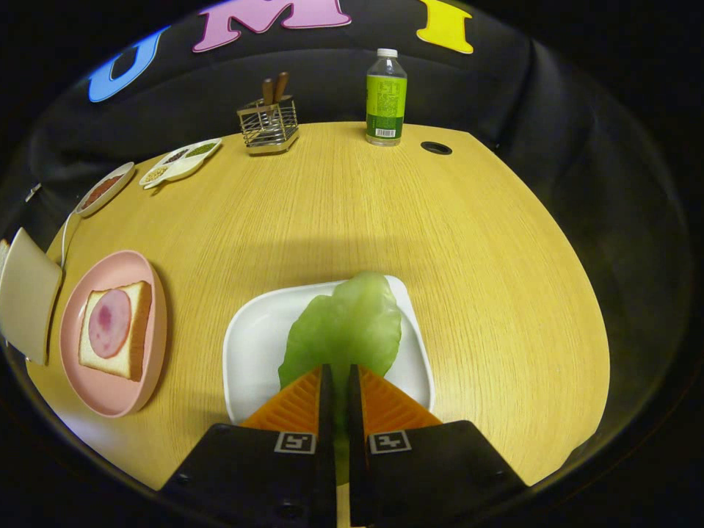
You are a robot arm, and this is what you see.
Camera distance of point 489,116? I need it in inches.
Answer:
20.1 inches
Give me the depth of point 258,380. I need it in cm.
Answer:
14.0 centimeters
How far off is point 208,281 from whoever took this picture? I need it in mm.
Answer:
196 millimeters
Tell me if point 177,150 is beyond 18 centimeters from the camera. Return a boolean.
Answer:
True
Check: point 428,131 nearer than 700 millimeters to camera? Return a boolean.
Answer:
True
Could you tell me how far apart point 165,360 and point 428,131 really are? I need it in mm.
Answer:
629 millimeters
